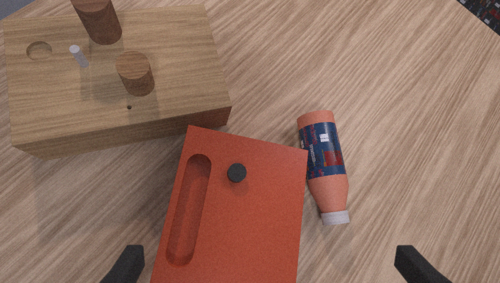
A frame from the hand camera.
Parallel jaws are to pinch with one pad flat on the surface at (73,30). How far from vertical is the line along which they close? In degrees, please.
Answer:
0
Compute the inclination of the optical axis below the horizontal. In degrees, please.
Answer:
70
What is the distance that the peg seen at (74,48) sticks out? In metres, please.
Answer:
0.025
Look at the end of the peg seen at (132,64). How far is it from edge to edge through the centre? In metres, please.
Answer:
0.028
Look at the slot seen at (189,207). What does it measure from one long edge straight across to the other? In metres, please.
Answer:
0.024
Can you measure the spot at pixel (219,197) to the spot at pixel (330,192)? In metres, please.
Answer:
0.123
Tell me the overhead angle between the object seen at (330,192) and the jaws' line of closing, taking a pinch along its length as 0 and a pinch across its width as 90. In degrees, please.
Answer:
83
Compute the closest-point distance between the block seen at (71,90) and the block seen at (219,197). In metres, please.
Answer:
0.010
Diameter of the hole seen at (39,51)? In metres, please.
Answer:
0.022
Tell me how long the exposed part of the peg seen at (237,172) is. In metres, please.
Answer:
0.009
